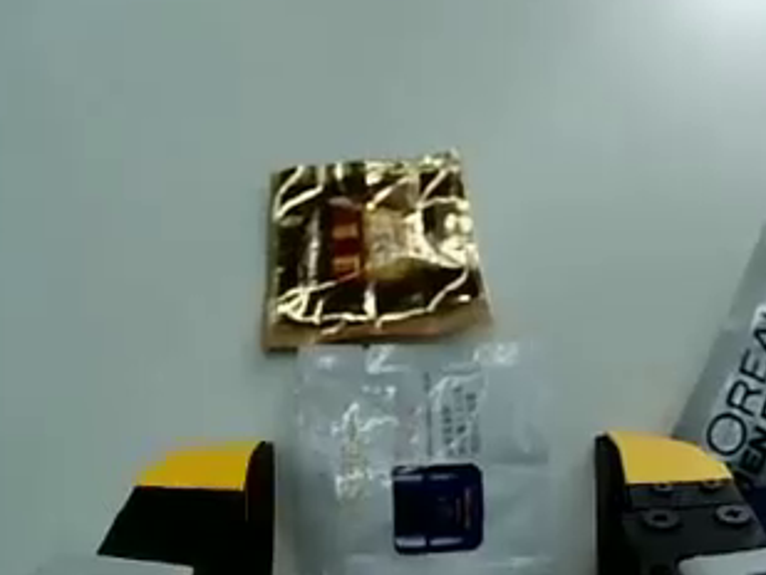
Q1. What's the actual width across the gold sachet at (373, 249) (mm)? Number only.
A1. 61

Q2. Which of the two, the gold sachet at (373, 249) or the white table at (65, 102), is further from the camera?
A2. white table

